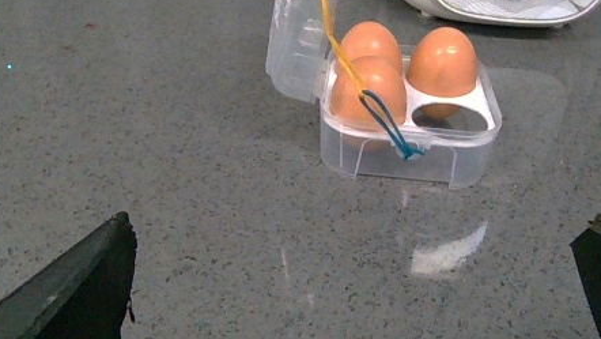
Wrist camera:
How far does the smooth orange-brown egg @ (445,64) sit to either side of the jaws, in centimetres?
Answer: 7.4 cm right
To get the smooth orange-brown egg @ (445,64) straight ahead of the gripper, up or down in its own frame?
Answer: Down
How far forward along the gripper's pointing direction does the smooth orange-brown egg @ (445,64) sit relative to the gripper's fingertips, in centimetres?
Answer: Approximately 21.9 cm
